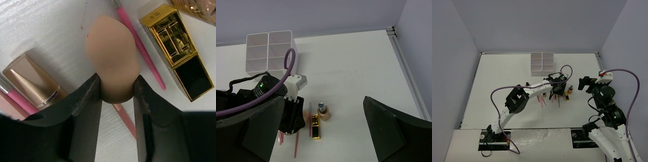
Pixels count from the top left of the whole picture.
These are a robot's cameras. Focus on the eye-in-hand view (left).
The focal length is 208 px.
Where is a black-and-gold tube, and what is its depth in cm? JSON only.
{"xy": [181, 53], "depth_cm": 14.5}
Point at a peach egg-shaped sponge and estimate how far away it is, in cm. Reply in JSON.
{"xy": [109, 53], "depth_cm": 12.8}
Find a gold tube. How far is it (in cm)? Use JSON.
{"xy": [32, 80], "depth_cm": 13.5}
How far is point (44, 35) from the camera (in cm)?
14.0
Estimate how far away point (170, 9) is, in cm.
13.7
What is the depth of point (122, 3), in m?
0.14
